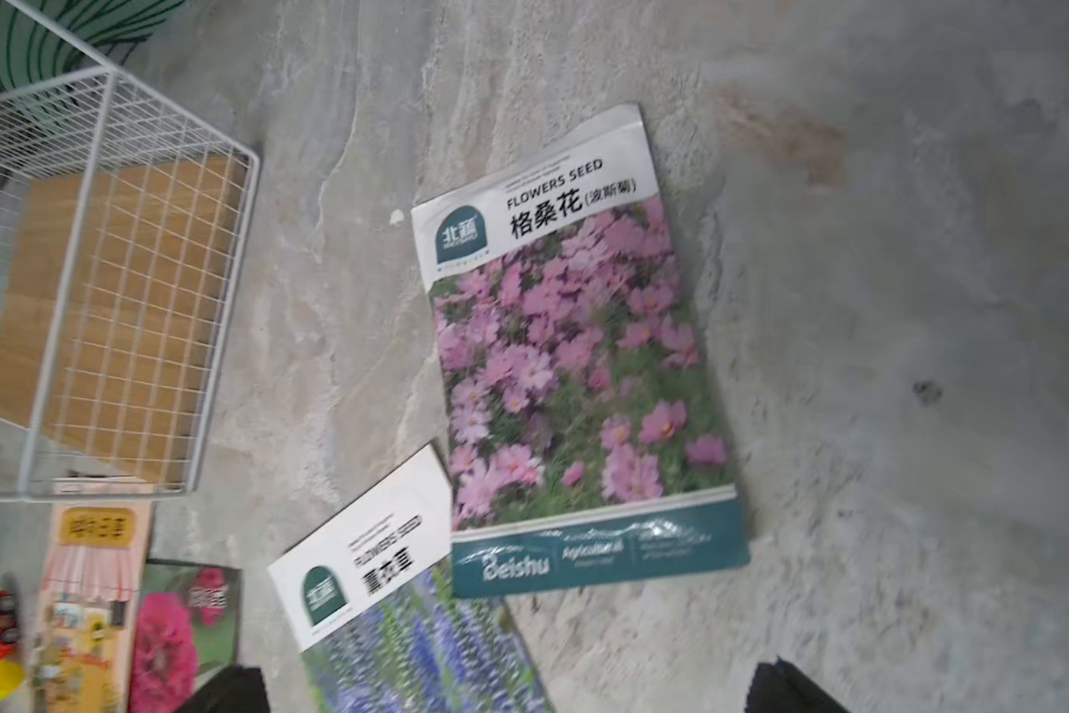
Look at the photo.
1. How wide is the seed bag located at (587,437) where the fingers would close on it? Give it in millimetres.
104
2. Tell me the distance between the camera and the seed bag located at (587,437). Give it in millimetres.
198
